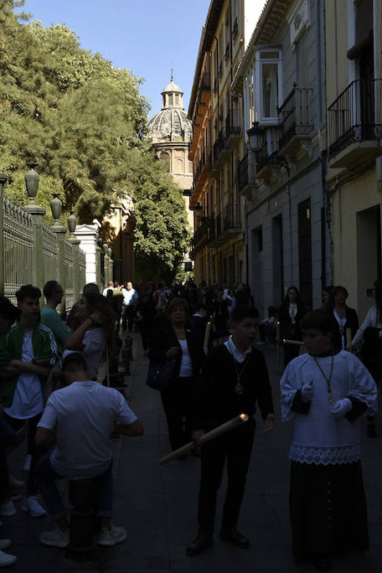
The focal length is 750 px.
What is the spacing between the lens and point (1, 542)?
4831 mm

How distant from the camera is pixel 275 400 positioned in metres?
11.6

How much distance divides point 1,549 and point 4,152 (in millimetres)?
23839

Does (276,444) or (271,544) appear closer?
(271,544)

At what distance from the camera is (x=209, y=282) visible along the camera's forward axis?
43450mm

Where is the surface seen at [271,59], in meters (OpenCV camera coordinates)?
(2.14, -6.03, 19.80)

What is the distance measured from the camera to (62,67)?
31292 mm

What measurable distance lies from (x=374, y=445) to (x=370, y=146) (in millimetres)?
5277

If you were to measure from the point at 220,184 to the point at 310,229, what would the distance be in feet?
60.9

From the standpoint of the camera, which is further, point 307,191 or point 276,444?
point 307,191

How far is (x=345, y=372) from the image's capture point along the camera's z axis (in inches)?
184

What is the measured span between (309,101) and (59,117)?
1682 cm

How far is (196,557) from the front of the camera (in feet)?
15.5

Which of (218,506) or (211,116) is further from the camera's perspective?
(211,116)

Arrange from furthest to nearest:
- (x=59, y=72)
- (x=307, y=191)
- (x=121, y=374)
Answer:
1. (x=59, y=72)
2. (x=307, y=191)
3. (x=121, y=374)

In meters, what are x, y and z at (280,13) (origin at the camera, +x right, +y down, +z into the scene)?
(2.22, -6.78, 18.57)

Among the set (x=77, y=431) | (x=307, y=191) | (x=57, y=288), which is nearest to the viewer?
(x=77, y=431)

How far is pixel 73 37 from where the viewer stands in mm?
37628

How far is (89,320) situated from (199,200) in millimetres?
44528

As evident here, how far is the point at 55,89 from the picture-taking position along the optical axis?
30826 millimetres

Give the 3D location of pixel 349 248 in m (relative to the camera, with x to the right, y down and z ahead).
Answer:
(2.89, -0.70, 13.72)

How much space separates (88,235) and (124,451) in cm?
1597

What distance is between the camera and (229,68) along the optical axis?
30.0 metres
